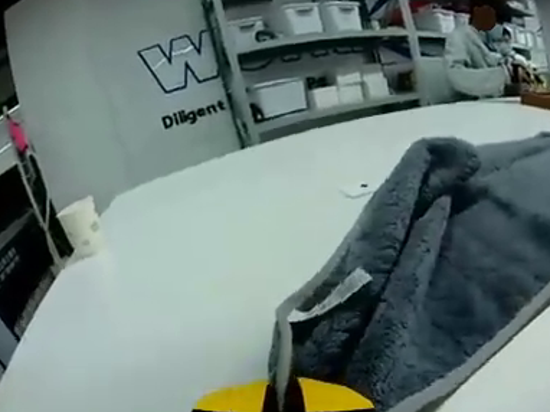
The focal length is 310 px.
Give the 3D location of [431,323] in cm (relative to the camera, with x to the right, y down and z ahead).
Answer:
(9.3, 6.6, 15.3)

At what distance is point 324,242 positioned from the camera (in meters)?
0.294

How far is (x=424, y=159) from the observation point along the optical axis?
25.8 centimetres

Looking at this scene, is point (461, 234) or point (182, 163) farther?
point (182, 163)

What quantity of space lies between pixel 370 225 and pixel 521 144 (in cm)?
43.7

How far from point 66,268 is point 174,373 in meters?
0.369

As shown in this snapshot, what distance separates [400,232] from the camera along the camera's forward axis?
0.194 metres

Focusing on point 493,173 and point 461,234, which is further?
point 493,173

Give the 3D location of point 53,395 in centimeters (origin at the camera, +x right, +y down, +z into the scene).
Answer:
(-18.5, 14.7, 16.5)

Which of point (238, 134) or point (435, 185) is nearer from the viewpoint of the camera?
point (435, 185)

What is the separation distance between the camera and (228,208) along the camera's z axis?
0.460 m

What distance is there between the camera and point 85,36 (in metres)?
1.857

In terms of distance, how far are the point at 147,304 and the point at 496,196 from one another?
37.9cm

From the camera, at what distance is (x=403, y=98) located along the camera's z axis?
2.225 m

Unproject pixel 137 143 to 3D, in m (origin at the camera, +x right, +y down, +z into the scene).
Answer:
(-1.119, -0.540, 2.298)

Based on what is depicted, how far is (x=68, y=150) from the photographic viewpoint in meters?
1.993

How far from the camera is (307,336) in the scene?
14.6 cm

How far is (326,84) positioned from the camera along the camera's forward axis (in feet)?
8.748

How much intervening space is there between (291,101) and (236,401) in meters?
2.349

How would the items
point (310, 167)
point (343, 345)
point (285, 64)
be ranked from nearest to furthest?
point (343, 345) → point (310, 167) → point (285, 64)

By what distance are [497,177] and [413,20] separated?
10.012 feet

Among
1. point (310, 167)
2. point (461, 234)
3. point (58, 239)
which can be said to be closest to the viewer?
point (461, 234)

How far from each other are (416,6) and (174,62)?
2.598m
